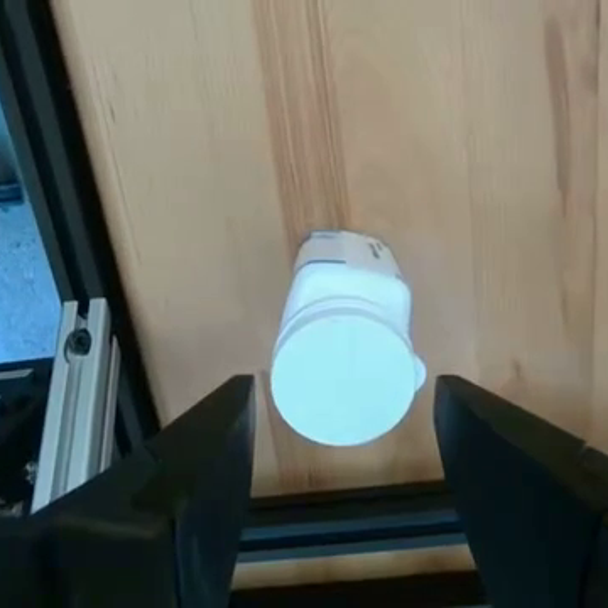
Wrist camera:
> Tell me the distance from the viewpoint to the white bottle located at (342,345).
approx. 5.6 in
